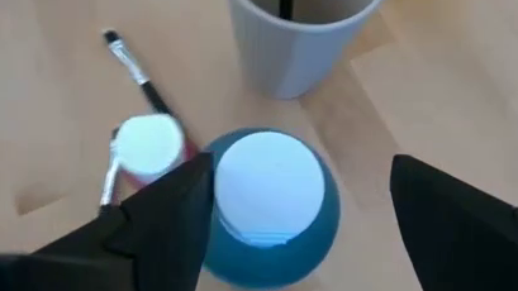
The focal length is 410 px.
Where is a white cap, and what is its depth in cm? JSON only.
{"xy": [269, 176], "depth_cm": 9.9}
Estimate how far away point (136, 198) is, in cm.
7.7
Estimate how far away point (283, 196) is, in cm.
9.7
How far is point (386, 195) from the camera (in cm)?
26.8
